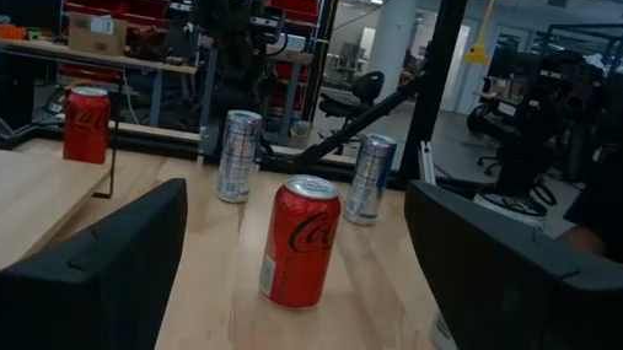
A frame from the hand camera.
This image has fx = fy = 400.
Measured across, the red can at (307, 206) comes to 6 cm.
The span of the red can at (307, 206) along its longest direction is 13 cm.
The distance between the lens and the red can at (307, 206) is 36 cm.
